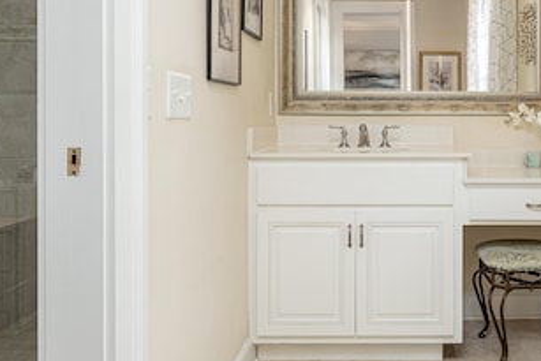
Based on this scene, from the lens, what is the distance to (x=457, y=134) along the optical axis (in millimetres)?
2862

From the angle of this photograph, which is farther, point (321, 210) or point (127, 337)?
point (321, 210)

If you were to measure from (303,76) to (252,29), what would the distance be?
0.64 m

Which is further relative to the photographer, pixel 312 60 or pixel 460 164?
pixel 312 60

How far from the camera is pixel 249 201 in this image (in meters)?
2.52

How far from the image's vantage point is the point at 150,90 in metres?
1.44

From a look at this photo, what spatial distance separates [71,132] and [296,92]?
5.99 feet

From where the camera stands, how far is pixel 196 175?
1815 millimetres

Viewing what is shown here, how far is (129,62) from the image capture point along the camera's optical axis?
1.31 metres

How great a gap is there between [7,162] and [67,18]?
1.48m

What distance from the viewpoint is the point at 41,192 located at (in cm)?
132

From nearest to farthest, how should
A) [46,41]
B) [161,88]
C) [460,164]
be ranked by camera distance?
[46,41] → [161,88] → [460,164]

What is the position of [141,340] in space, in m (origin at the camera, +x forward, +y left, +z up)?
(1.43, 0.29, -0.37)

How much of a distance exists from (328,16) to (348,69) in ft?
1.04

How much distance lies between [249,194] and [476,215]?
3.35 feet

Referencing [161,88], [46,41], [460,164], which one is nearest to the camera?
[46,41]

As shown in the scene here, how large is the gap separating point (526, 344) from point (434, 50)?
1.59 metres

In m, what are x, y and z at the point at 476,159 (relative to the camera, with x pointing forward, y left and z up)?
(2.84, -1.13, 0.11)

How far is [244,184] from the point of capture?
244cm

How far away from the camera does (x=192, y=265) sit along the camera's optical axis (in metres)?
1.82

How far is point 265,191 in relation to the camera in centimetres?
251

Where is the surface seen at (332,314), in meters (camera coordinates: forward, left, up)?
(2.51, -0.29, -0.59)
